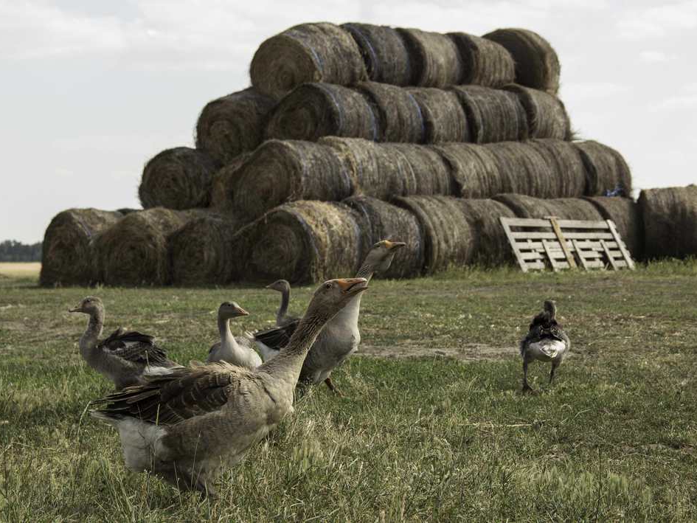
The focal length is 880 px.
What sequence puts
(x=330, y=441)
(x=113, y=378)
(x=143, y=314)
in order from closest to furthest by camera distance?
1. (x=330, y=441)
2. (x=113, y=378)
3. (x=143, y=314)

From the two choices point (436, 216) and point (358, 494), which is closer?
point (358, 494)

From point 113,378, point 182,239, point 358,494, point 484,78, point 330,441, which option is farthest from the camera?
point 484,78

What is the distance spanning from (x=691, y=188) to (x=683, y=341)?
65.9 ft

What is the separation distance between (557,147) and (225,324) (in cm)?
2334

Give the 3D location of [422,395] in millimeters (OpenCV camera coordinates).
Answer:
(637, 1159, 7616)

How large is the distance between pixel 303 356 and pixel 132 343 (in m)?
2.78

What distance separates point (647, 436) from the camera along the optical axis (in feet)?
21.7

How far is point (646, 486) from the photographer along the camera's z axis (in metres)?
5.37

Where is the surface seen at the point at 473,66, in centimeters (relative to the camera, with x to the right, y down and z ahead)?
(406, -630, 2855)

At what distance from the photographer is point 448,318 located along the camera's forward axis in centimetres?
1294

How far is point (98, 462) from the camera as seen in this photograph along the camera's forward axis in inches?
200

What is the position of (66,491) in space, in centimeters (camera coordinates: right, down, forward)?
(-149, 122, 468)

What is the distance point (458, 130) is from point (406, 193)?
13.7 feet

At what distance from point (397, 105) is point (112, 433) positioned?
19.6 m

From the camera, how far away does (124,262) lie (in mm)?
22231

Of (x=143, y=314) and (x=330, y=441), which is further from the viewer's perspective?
(x=143, y=314)

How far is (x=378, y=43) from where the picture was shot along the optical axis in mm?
25983

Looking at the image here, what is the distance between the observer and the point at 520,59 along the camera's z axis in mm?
31175

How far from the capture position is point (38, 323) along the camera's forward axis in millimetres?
13127

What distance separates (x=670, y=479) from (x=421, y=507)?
6.44 ft

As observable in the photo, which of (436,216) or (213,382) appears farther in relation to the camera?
(436,216)

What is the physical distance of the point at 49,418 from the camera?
21.7 ft
